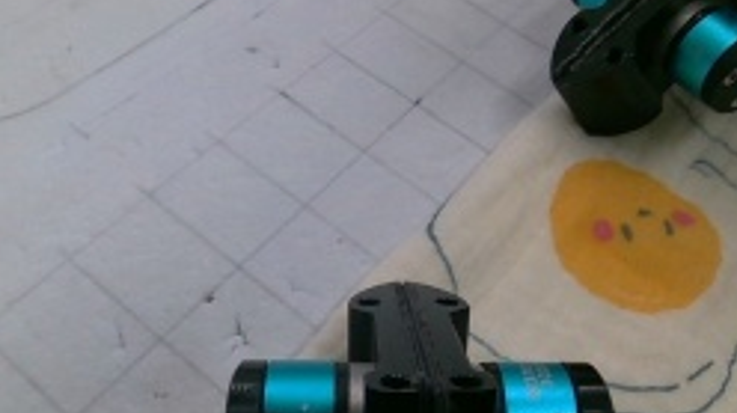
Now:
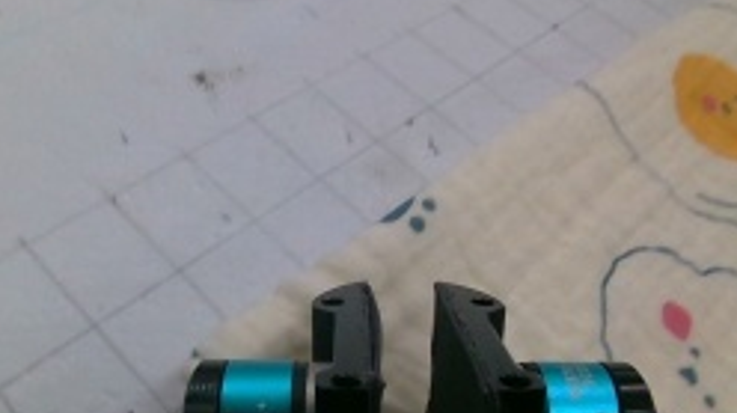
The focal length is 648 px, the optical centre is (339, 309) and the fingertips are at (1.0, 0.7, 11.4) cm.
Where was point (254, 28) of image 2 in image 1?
out of view
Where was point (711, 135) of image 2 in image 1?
[610, 276]
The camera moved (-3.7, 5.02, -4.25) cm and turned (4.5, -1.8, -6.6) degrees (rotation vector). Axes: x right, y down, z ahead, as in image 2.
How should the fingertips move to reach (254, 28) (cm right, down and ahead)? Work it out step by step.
In image 1: out of view, so can't triangulate
Depth by eye: about 17.3 cm
Right of the camera = (x - centre x) * depth / focal length = (254 - 339) * 17.3 / 648 = -2.3 cm
Down from the camera = (y - centre y) * depth / focal length = (28 - 309) * 17.3 / 648 = -7.5 cm
Offset = (right, down, depth) - fingertips = (-2.3, -7.5, 17.3) - (1.0, 0.7, 11.4) = (-3.3, -8.2, 5.9) cm
If I closed now, would that point be between the fingertips? no
